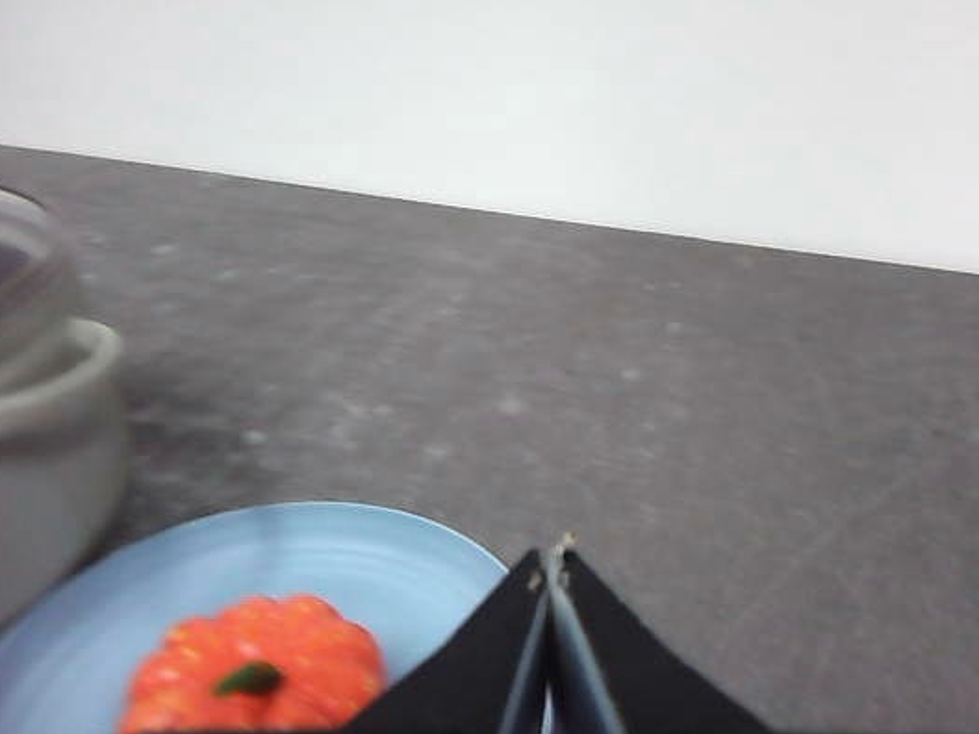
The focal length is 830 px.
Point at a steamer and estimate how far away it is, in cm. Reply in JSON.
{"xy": [17, 469], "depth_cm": 28.5}
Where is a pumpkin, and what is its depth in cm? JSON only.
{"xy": [254, 668], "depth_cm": 24.4}
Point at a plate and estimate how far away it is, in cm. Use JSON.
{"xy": [223, 568], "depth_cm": 35.8}
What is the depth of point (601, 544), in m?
0.397
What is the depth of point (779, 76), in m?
0.682
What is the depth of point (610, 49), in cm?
70.8
